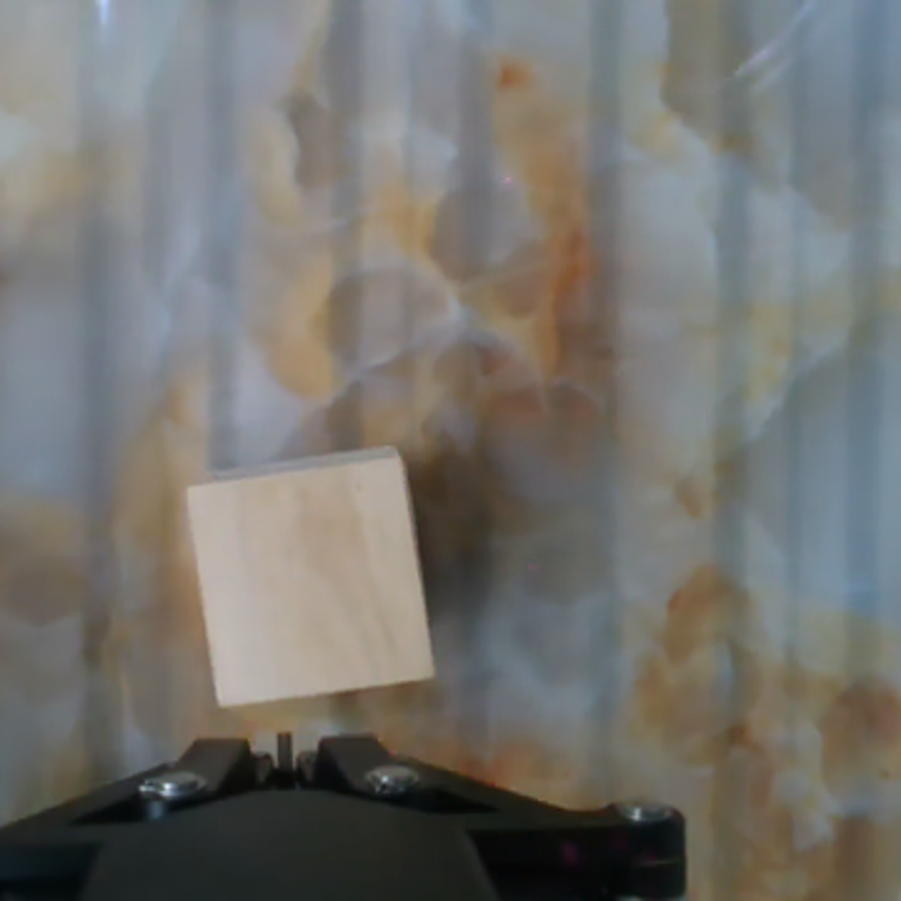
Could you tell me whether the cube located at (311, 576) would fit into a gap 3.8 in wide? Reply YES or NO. YES
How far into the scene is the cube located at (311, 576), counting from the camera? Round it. 12 in
